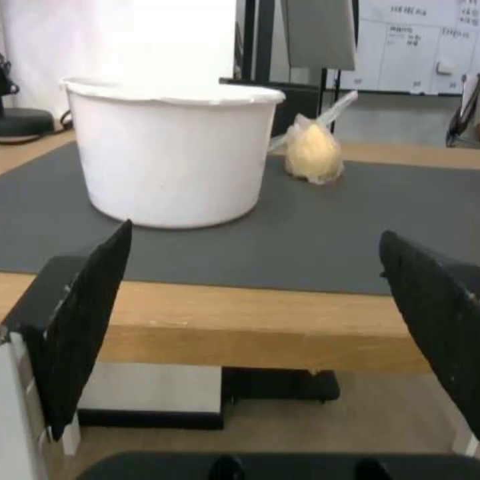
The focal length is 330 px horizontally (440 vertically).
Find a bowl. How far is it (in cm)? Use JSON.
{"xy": [173, 157], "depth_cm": 27.8}
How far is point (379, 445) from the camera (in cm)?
111.8
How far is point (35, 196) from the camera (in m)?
0.36
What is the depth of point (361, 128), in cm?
304.1
